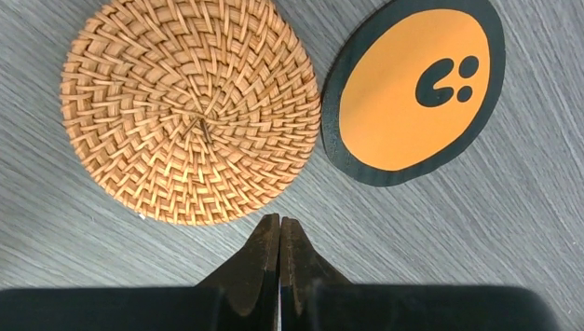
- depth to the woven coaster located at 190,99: 15.3cm
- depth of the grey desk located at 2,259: 16.8cm
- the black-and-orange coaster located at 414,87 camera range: 17.7cm
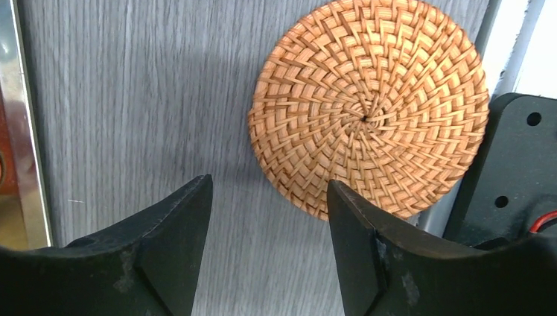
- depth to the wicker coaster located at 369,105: 14.8cm
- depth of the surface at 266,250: 17.6cm
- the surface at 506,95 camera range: 14.7cm
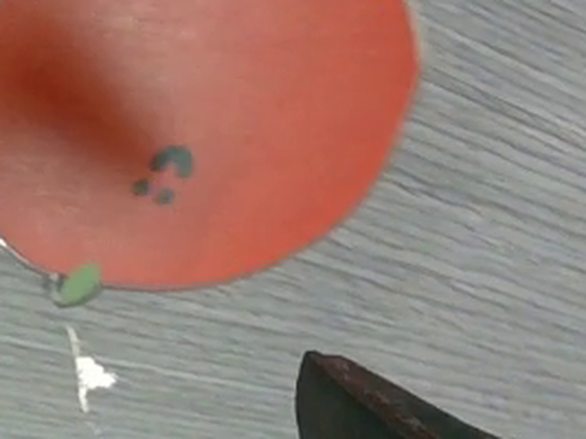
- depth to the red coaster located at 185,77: 16.6cm
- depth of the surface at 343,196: 19.8cm
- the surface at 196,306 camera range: 19.6cm
